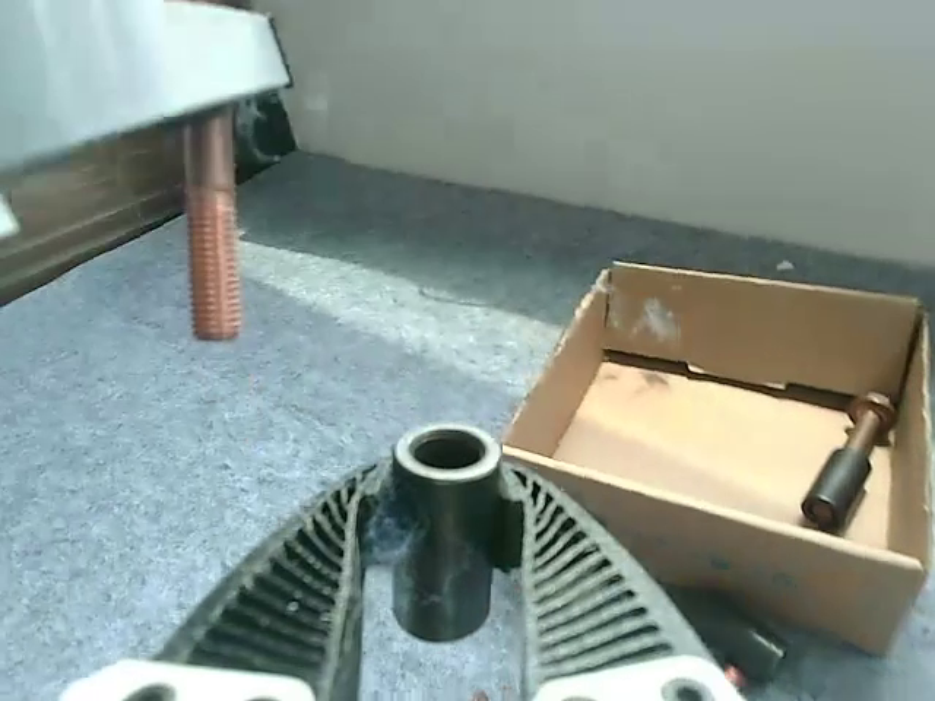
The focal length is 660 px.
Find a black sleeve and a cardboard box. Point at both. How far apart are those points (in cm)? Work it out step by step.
Black sleeve: pixel (443, 527), depth ≈ 10.8 cm
Cardboard box: pixel (701, 517), depth ≈ 23.7 cm
Gap across the image ≈ 9.0 cm
Depth gap = 23.7 − 10.8 = 12.9 cm
Straight-line distance = √(gap across the image² + depth gap²) = √(9.0² + 12.9²) = 15.7 cm
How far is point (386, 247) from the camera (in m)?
0.55
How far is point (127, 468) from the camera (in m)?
0.38
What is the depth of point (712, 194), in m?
0.48
